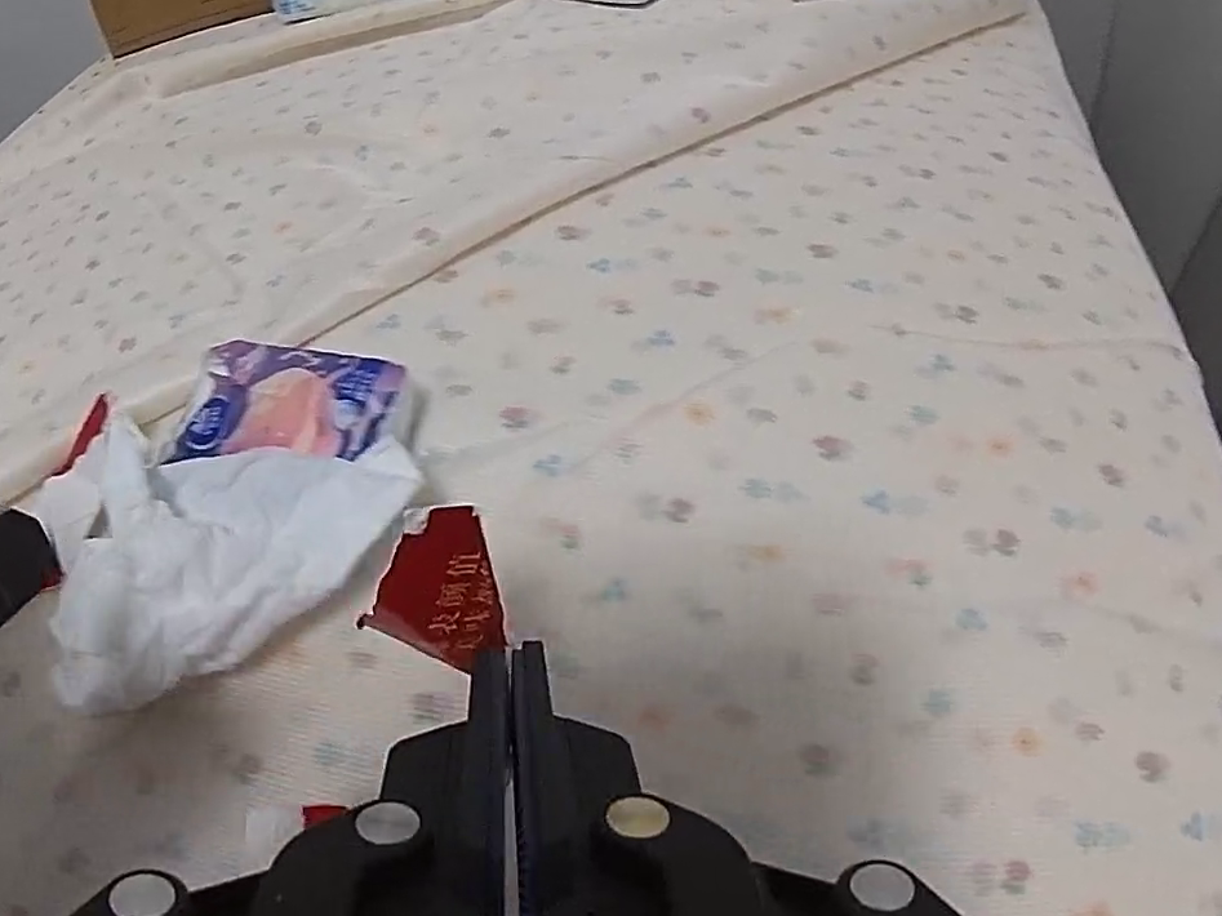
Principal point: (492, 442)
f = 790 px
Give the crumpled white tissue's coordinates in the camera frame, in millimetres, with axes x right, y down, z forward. (-66, 25, 186)
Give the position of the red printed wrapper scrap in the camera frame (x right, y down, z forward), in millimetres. (-9, 22, 132)
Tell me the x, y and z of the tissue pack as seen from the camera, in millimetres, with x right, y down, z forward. (-58, -17, 218)
